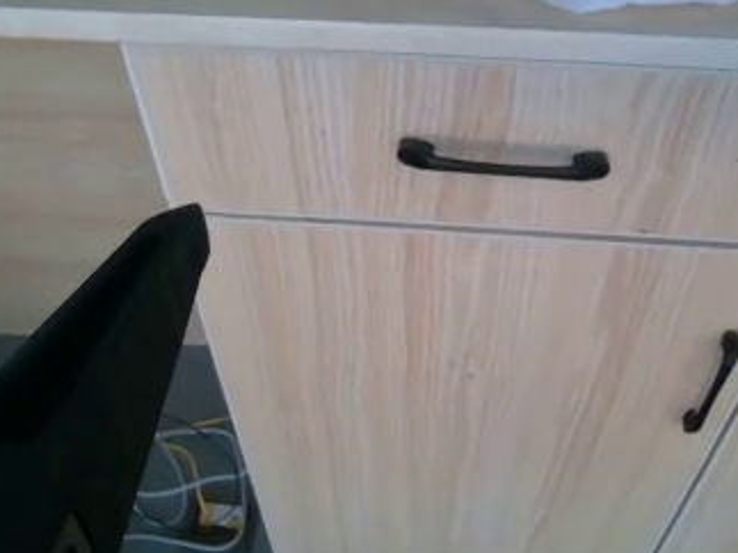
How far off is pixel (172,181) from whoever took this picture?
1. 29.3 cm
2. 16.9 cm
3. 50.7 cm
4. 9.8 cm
3
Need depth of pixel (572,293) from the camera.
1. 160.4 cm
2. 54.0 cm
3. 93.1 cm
2
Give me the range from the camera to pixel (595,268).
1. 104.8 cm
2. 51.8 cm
2
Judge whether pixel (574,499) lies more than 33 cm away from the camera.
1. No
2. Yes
2
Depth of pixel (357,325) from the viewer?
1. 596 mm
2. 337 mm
1
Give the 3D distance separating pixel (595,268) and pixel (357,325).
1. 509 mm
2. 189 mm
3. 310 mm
2
